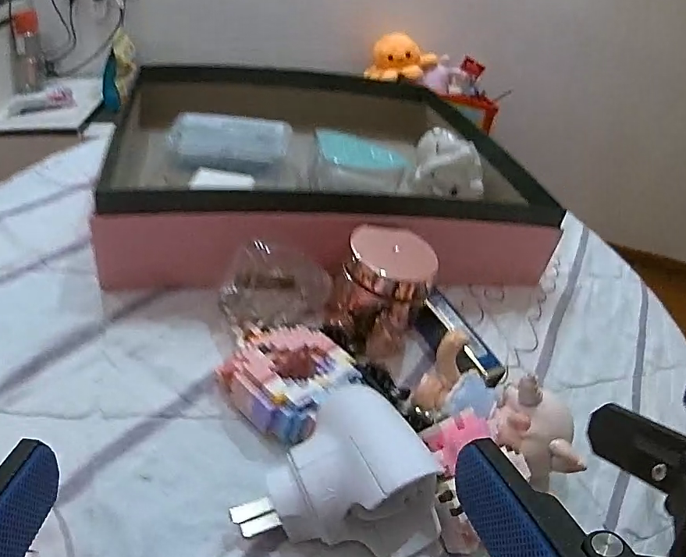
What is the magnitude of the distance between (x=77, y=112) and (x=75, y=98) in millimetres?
104

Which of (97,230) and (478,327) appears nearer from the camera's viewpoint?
(97,230)

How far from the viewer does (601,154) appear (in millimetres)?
1652

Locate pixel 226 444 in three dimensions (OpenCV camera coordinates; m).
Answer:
(-0.044, 0.065, 0.178)

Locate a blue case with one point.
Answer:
[229, 143]

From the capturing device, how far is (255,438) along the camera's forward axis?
7.20 inches

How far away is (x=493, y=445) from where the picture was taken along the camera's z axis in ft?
0.35

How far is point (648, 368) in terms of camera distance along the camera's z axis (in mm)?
273

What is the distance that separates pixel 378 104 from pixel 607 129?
1567 mm

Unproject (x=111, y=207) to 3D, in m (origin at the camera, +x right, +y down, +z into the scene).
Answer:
(-0.107, -0.035, 0.205)

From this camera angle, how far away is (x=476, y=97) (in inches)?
52.36

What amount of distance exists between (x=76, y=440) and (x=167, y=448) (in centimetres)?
3.7

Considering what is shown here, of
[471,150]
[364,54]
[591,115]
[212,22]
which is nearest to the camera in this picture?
[471,150]

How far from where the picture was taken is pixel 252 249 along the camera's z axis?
222 millimetres

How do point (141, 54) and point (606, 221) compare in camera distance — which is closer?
point (141, 54)

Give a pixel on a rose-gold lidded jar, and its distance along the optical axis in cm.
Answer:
(389, 279), 21.1 cm

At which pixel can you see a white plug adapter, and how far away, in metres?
(354, 478), 0.139 metres

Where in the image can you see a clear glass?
(272, 283)

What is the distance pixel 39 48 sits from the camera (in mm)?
1092

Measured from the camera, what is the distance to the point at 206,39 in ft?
4.14

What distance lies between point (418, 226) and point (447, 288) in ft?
0.17

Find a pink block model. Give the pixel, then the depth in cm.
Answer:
(288, 377), 19.1 cm
